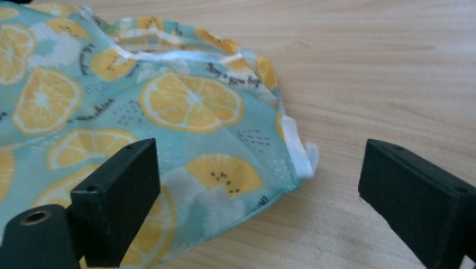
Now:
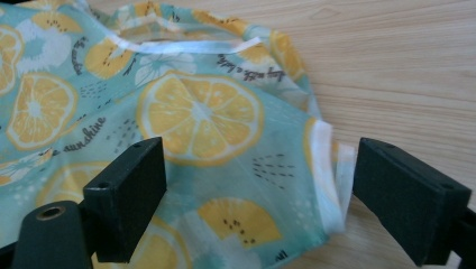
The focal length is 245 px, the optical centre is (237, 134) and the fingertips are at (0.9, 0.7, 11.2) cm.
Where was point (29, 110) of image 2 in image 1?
[36, 100]
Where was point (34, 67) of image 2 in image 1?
[44, 64]
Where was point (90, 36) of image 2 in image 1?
[97, 44]
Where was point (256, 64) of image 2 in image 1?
[238, 73]
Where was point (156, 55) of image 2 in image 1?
[156, 61]
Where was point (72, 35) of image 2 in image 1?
[81, 41]
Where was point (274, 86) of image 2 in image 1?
[252, 90]
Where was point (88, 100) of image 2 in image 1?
[92, 96]
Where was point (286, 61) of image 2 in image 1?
[266, 78]
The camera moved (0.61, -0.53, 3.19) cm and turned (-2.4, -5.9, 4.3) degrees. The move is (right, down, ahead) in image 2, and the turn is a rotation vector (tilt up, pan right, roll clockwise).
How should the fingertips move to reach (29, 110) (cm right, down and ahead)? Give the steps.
Same point in image 1: (36, 100)
Lens distortion: small
Corrected for the turn = (36, 100) rotated by (2.4, 5.9, -4.3) degrees = (72, 106)
Parallax in x = 72 − 29 = 43 px
Pixels from centre = 72 − 237 = -165 px
Depth = (focal length × move right − pixels from centre × move ahead) ÷ parallax = (245 × 0.61 − (-165) × 3.19) ÷ 43 = (149.45 − (-526.35)) ÷ 43 = 675.8 ÷ 43 = 15.7 cm
Right of the camera ≈ -13.5 cm
Down from the camera ≈ -1.5 cm
From the fingertips = (right, down, depth) − fingertips = (-13.5, -1.5, 15.7) − (0.9, 0.7, 11.2) = (-14.4, -2.2, 4.5) cm
Between the fingers? no
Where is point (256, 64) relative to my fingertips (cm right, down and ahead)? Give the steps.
Same point in image 1: (238, 73)
Lens distortion: small
Corrected for the turn = (238, 73) rotated by (2.4, 5.9, -4.3) degrees = (258, 61)
Parallax in y = 61 − 64 = -3 px, too small to triangulate
Depth ≈ 15.4 cm
Right of the camera = (x − centre x) × depth ÷ focal length = (256 − 237) × 15.4 ÷ 245 = 1.2 cm
Down from the camera = (y − centre y) × depth ÷ focal length = (64 − 134) × 15.4 ÷ 245 = -4.4 cm
From the fingertips = (right, down, depth) − fingertips = (1.2, -4.4, 15.4) − (0.9, 0.7, 11.2) = (0.3, -5.1, 4.2) cm
Between the fingers? no
